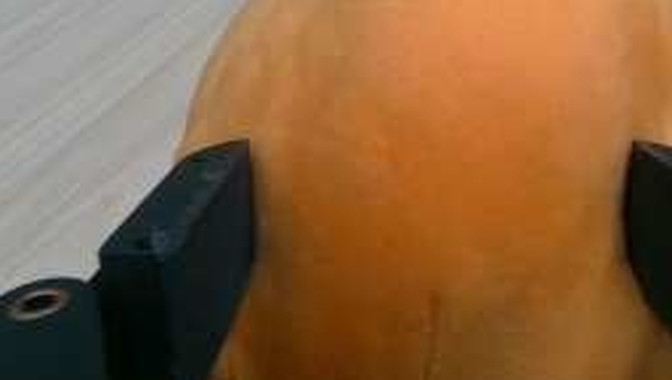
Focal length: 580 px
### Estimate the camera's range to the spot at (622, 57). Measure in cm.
8.8

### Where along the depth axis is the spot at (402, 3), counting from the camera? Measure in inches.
3.5

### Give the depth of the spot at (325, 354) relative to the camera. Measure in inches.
3.8

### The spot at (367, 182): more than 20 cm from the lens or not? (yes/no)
No.

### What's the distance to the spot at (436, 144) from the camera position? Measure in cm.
8.5

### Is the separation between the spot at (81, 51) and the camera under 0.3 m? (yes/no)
Yes.

